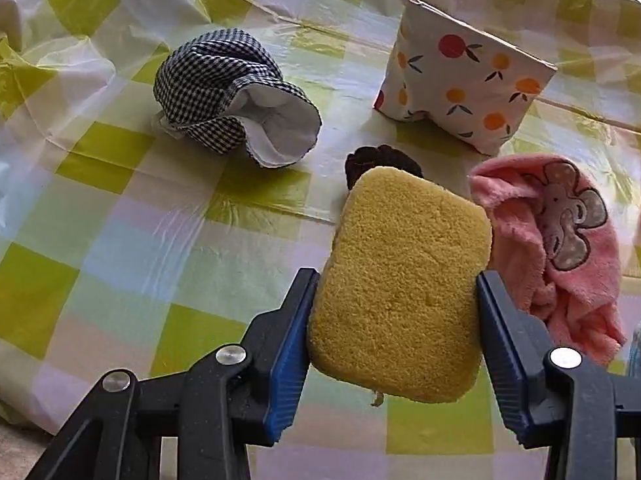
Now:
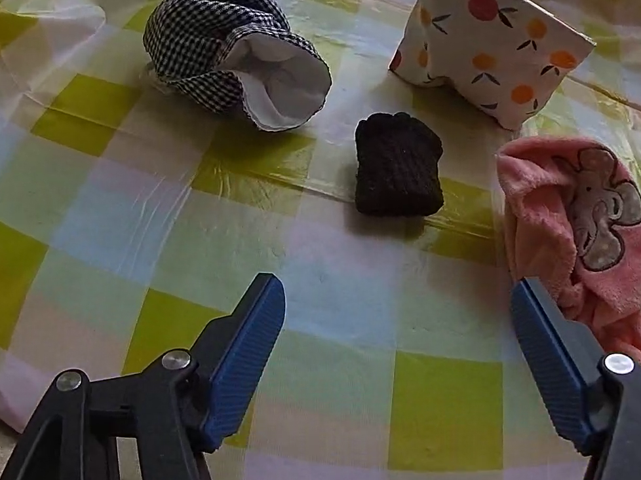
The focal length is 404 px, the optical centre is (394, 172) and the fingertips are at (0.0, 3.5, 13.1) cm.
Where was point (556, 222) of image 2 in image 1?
[525, 230]
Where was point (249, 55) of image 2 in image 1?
[249, 102]
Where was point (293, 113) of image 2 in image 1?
[290, 151]
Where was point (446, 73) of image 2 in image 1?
[424, 107]
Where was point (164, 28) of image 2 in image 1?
[173, 81]
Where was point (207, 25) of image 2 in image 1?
[211, 77]
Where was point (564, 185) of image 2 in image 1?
[532, 197]
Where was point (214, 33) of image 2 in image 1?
[217, 83]
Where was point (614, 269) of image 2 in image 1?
[581, 267]
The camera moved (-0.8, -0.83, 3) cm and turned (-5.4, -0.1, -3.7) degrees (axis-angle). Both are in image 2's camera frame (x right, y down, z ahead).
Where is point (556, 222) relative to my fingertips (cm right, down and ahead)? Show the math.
In image 1: (525, 230)
Lens distortion: too large to triangulate
Estimated depth ~ 18.1 cm
Right of the camera ~ 7.7 cm
Down from the camera ~ 2.4 cm
From the fingertips = (right, down, depth) - fingertips = (7.7, 2.4, 18.1) - (0.0, 3.5, 13.1) = (7.7, -1.1, 5.0) cm
Would the fingertips close on that exact spot? no
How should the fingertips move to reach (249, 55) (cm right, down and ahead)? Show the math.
In image 1: (249, 102)
Lens distortion: too large to triangulate
Estimated depth ~ 18.9 cm
Right of the camera ~ -7.3 cm
Down from the camera ~ -6.0 cm
From the fingertips = (right, down, depth) - fingertips = (-7.3, -6.0, 18.9) - (0.0, 3.5, 13.1) = (-7.3, -9.5, 5.8) cm
Would the fingertips close on that exact spot? no
